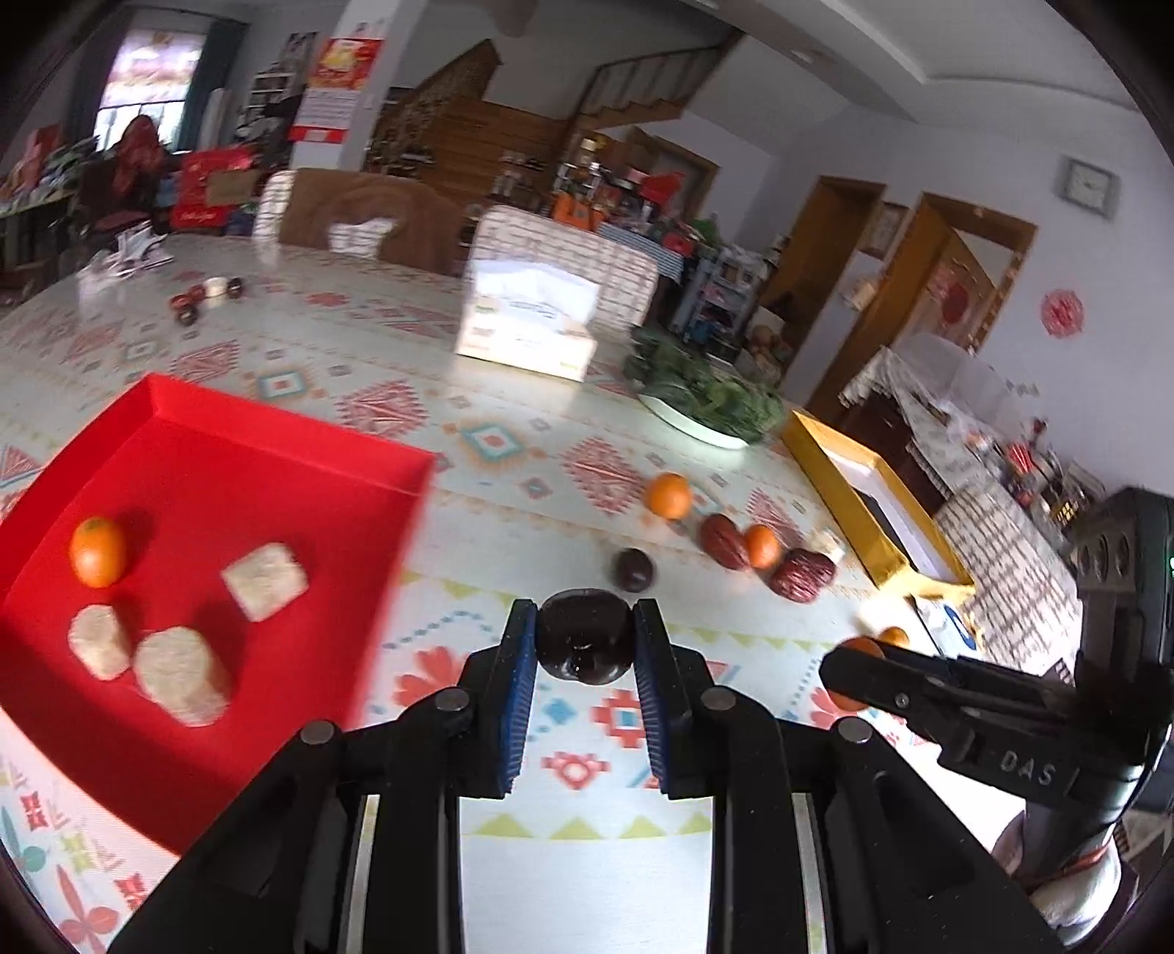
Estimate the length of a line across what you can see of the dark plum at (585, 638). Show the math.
Physical size ~ 2.6 cm
Endpoints: (585, 588), (585, 684)
Size in the image = 684 - 588 = 96 px
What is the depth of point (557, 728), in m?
0.189
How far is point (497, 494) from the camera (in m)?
0.298
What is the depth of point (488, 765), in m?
0.067
